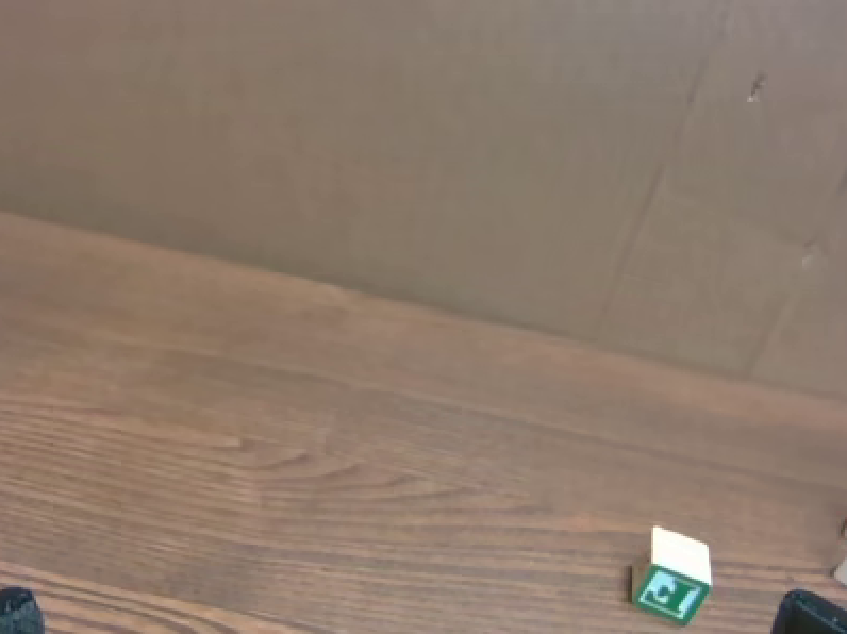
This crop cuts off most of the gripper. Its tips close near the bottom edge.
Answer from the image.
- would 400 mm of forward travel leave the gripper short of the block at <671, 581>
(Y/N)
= N
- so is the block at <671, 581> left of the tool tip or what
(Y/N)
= N
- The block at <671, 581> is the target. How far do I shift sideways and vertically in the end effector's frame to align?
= right: 135 mm, then down: 162 mm
